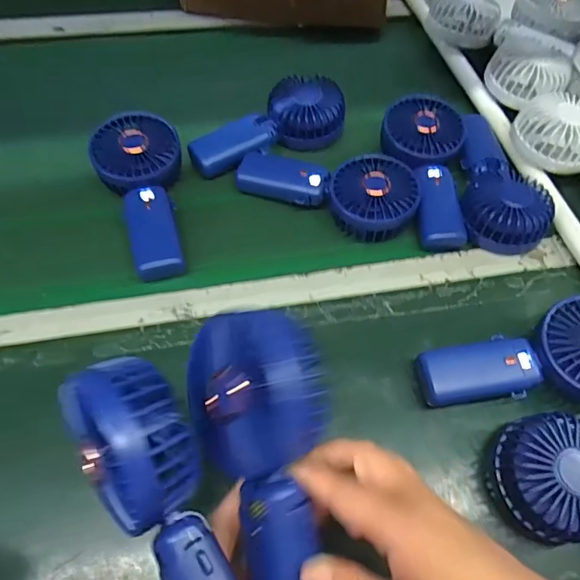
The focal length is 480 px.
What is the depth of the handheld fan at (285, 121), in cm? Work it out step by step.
Opposite edges: (188, 145), (344, 102)
Actual size ≈ 18.1 cm
Size in pixels = √((344 - 188)² + (145 - 102)²) = 162 px
Depth = focal length × actual size / size in pixels = 480 × 18.1 / 162 = 53.6 cm
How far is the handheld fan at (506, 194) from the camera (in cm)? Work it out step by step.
Opposite edges: (462, 118), (552, 222)
Actual size ≈ 14.5 cm
Size in pixels = √((552 - 462)² + (222 - 118)²) = 138 px
Depth = focal length × actual size / size in pixels = 480 × 14.5 / 138 = 50.4 cm
